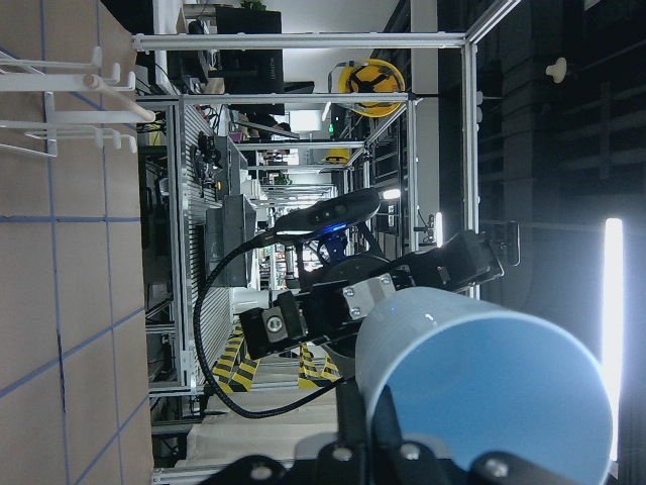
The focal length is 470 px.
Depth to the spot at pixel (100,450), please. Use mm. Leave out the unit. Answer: 914
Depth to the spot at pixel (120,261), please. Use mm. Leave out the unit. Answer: 1078
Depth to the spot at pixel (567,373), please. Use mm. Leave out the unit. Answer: 174
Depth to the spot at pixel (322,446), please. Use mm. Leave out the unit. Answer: 122
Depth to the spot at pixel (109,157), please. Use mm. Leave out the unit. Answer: 1064
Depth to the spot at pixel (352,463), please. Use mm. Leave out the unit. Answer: 113
